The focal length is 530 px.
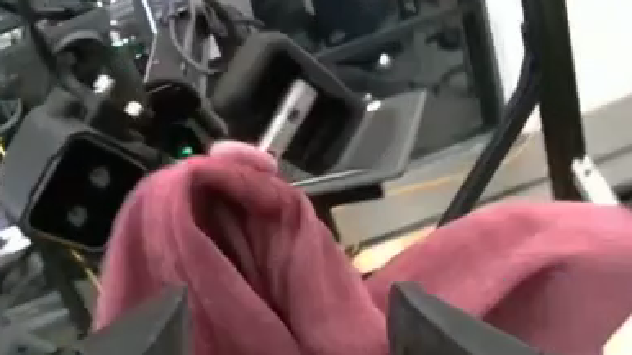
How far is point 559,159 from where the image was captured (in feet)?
2.37

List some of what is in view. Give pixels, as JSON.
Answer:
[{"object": "maroon hat", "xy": [257, 292]}]

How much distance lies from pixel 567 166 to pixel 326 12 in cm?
291.2

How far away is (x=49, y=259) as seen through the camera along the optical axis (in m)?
2.20

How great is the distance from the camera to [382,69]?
3.58 meters

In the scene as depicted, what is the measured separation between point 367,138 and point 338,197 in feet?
0.84

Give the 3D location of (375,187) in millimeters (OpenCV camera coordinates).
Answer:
(112, 20, 1055)

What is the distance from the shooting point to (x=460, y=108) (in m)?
3.72

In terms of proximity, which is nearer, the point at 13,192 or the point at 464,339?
the point at 464,339

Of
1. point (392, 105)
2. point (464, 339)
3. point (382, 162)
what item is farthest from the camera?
point (392, 105)

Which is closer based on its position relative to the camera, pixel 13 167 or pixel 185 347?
pixel 185 347

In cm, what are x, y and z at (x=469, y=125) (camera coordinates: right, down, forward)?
(100.7, -34.4, 374.9)

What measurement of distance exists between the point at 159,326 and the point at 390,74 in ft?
11.89

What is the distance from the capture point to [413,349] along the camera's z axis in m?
0.09

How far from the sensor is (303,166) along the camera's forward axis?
256 millimetres

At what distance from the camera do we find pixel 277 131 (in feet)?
0.78

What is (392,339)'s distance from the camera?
0.341ft

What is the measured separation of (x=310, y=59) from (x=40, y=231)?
135 mm
